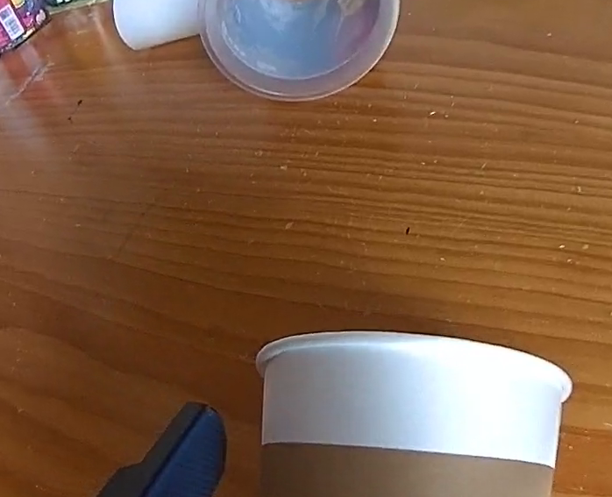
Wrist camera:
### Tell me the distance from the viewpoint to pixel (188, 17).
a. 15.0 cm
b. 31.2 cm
b

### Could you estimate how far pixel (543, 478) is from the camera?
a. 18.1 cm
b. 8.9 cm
b

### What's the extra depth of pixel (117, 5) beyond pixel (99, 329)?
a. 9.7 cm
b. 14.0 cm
a

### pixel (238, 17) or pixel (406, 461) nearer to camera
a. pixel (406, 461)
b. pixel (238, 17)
a

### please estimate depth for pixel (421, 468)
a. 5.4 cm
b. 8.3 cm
b

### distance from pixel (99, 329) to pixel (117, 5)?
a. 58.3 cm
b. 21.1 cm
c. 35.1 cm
b

